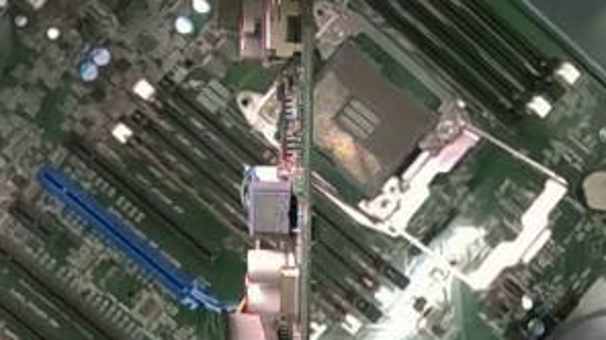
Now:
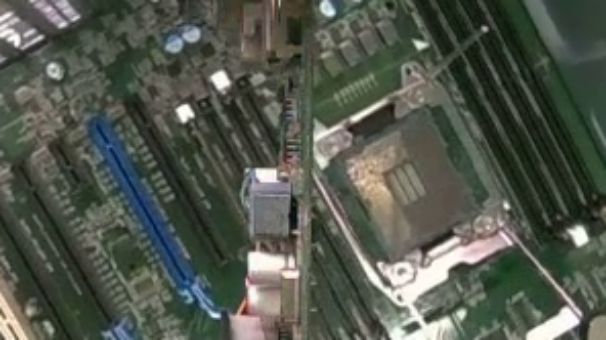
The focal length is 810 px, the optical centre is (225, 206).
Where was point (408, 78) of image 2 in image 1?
[322, 18]
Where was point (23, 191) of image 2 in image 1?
[1, 262]
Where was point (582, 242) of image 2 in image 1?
[546, 111]
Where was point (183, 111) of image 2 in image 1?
[119, 131]
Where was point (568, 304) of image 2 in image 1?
[550, 176]
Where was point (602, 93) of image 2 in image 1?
out of view
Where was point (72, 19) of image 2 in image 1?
out of view
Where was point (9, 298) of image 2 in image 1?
out of view
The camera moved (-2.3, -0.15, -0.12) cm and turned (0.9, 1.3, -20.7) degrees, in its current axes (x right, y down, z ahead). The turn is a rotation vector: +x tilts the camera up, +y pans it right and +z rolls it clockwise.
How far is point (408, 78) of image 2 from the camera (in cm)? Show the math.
Same point in image 1: (322, 18)
Lens distortion: small
With the camera's turn undone = (322, 18) rotated by (-0.9, -1.3, 20.7) degrees = (361, 74)
Shift in x = 361 - 408 = -47 px
Pixels from centre = 361 - 225 = 136 px
Depth = (focal length × move right - pixels from centre × move ahead) / shift = (810 × (-2.3) - 136 × (-0.12)) / (-47) = (-1863 - (-16.32)) / (-47) = -1846.68 / (-47) = 39.3 cm
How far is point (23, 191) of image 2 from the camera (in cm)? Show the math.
Same point in image 1: (1, 262)
Lens distortion: small
With the camera's turn undone = (1, 262) rotated by (-0.9, -1.3, 20.7) degrees = (-26, 188)
Shift in x = -26 - 23 = -49 px
Pixels from centre = -26 - 225 = -251 px
Depth = (focal length × move right - pixels from centre × move ahead) / shift = (810 × (-2.3) - (-251) × (-0.12)) / (-49) = (-1863 - 30.12) / (-49) = -1893.12 / (-49) = 38.6 cm
